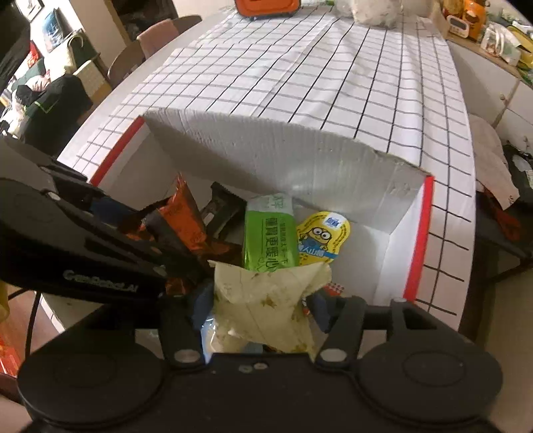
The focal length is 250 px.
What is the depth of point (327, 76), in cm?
36.5
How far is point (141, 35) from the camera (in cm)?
60.2
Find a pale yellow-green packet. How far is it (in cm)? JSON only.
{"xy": [266, 306], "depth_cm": 11.5}
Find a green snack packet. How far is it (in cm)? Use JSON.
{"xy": [269, 240], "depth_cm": 20.5}
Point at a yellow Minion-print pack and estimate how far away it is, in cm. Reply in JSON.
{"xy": [323, 236], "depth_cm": 22.7}
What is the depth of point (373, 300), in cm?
20.7
